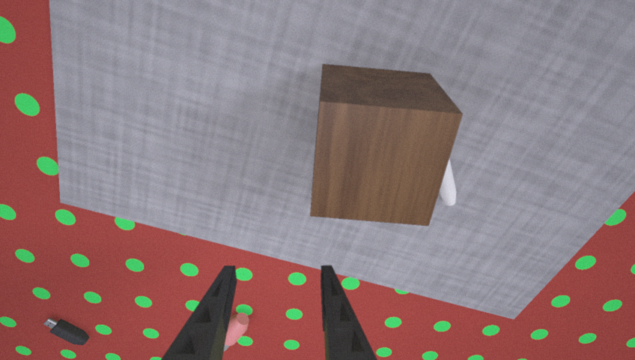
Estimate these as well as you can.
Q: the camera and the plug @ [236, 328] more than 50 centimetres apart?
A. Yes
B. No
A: B
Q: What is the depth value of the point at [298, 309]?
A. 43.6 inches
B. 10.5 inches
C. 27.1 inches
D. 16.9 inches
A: B
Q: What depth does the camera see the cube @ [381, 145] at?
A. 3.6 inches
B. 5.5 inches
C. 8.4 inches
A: B
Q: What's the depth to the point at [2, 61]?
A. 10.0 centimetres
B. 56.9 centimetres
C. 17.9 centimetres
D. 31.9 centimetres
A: C
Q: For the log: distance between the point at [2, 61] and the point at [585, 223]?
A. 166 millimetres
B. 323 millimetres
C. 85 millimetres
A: B
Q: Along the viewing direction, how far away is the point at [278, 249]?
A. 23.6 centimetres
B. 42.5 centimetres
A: A
